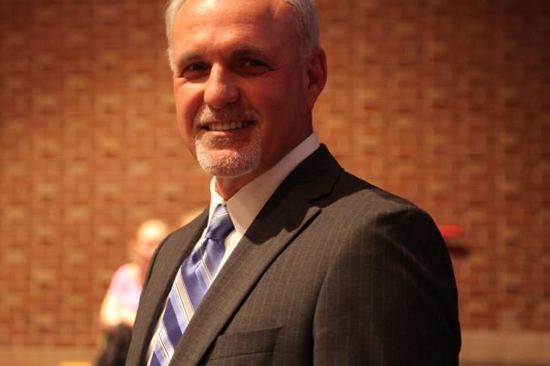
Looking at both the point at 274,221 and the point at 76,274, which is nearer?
the point at 274,221

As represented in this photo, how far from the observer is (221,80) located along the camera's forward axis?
1.70 meters

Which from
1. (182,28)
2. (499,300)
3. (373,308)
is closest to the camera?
(373,308)

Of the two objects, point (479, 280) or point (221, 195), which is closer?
point (221, 195)

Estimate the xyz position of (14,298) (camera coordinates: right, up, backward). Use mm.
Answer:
(-2176, -966, -7918)

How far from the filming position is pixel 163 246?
210cm

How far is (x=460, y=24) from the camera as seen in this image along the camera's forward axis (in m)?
7.59

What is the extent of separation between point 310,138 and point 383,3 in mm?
6102

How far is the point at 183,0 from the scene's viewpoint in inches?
72.7

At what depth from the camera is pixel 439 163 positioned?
754cm

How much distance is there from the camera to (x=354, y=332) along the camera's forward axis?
145cm

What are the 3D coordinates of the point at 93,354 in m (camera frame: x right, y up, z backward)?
(-1.49, -1.41, -7.81)

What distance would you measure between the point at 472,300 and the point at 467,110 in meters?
1.47

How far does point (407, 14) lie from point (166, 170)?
2.31m

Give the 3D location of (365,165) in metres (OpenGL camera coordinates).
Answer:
(0.71, 0.14, -7.62)

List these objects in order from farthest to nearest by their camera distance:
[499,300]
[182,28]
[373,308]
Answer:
[499,300], [182,28], [373,308]

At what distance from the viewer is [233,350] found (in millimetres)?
1522

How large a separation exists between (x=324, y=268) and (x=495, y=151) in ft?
20.4

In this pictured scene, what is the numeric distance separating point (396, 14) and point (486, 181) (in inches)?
59.1

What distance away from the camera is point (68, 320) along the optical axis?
25.8 ft

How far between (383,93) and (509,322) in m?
2.02

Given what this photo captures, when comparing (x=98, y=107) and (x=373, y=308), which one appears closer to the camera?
(x=373, y=308)

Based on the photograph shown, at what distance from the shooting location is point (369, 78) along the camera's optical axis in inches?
303
